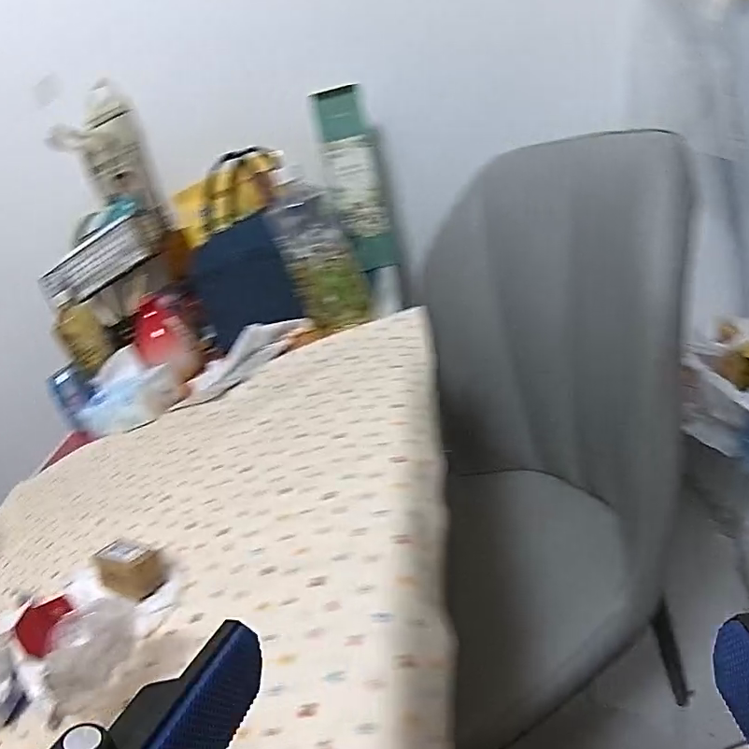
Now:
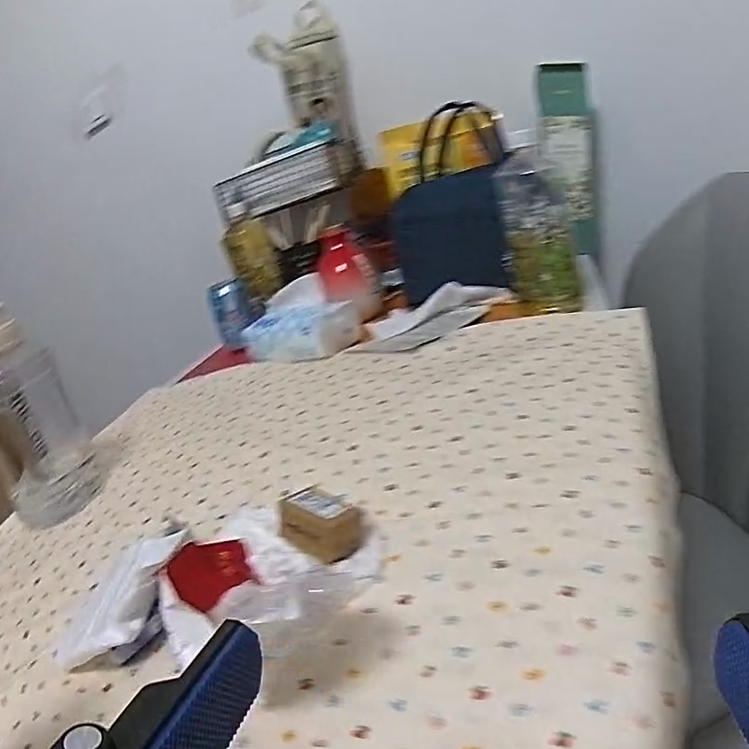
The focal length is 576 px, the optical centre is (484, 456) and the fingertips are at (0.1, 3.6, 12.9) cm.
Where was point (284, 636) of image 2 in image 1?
[106, 669]
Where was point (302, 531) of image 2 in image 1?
[117, 578]
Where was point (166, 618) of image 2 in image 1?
[22, 674]
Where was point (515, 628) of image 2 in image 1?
[276, 623]
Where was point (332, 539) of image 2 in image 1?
[140, 579]
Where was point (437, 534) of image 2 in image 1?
[223, 557]
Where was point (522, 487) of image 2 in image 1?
[293, 498]
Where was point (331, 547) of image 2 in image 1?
[141, 587]
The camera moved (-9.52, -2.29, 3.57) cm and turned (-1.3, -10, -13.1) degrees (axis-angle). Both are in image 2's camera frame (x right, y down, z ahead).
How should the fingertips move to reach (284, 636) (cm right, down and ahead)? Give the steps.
In image 1: (106, 669)
Lens distortion: too large to triangulate
Estimated depth ≈ 22.6 cm
Right of the camera ≈ -8.5 cm
Down from the camera ≈ 7.6 cm
From the fingertips = (right, down, depth) - fingertips = (-8.5, 7.6, 22.6) - (0.1, 3.6, 12.9) = (-8.6, 4.0, 9.7) cm
Between the fingers? no
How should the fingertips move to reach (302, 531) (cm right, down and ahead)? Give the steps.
In image 1: (117, 578)
Lens distortion: too large to triangulate
Estimated depth ≈ 33.7 cm
Right of the camera ≈ -11.1 cm
Down from the camera ≈ 4.6 cm
From the fingertips = (right, down, depth) - fingertips = (-11.1, 4.6, 33.7) - (0.1, 3.6, 12.9) = (-11.2, 1.0, 20.8) cm
Between the fingers? no
